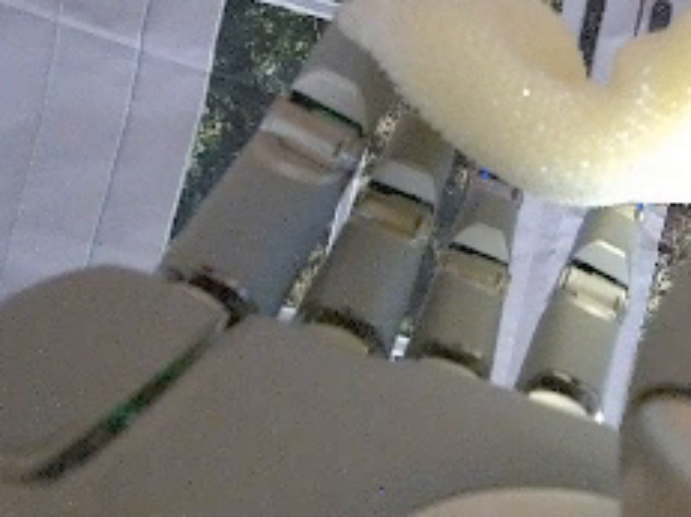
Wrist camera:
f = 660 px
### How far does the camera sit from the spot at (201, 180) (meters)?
0.515

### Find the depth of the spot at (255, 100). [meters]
0.501

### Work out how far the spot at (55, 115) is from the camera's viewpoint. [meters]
0.538

